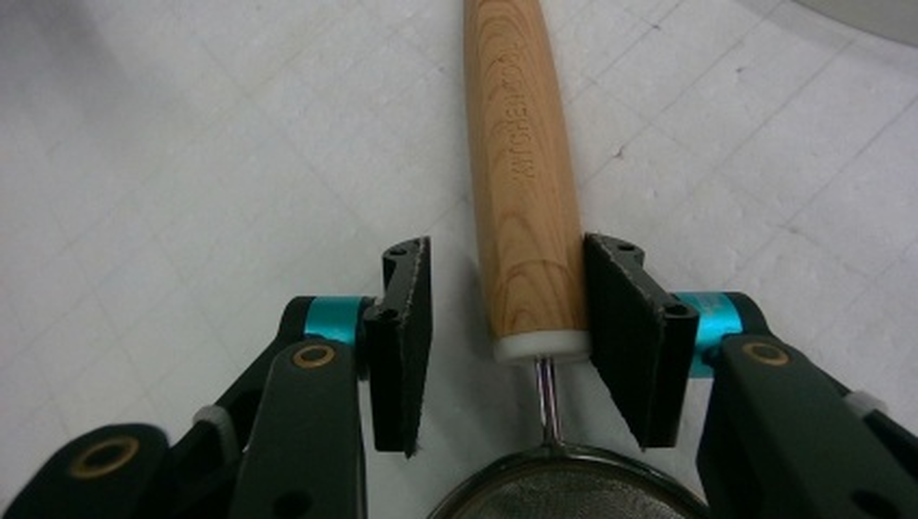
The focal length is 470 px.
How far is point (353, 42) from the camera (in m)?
0.147
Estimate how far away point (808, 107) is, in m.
0.110
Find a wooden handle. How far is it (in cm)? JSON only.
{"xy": [527, 219], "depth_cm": 9.4}
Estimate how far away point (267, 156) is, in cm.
14.0
